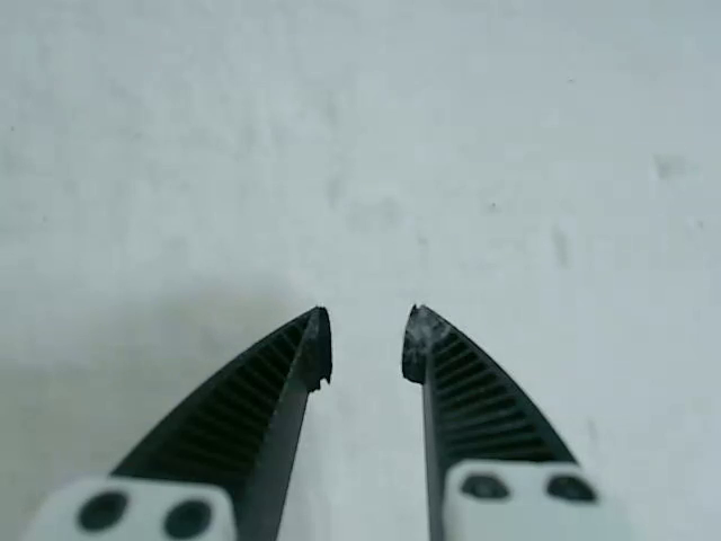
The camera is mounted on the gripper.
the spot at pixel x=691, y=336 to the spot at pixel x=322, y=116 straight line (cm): 18
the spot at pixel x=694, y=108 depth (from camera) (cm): 25
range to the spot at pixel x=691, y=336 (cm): 22
